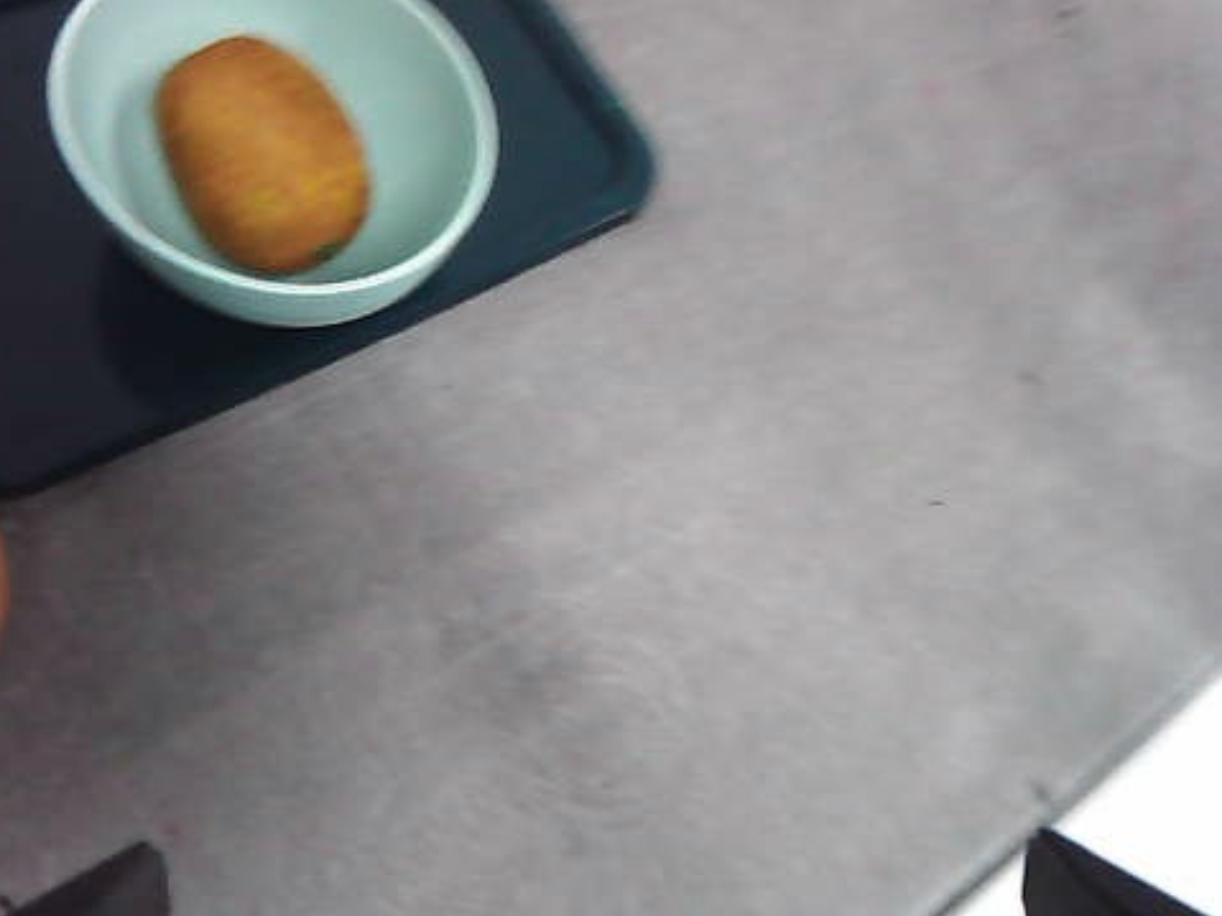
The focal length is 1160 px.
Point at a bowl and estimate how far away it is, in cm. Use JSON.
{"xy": [432, 108], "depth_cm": 36.8}
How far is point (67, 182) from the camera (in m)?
0.368
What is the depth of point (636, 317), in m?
0.412
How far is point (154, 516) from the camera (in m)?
0.344
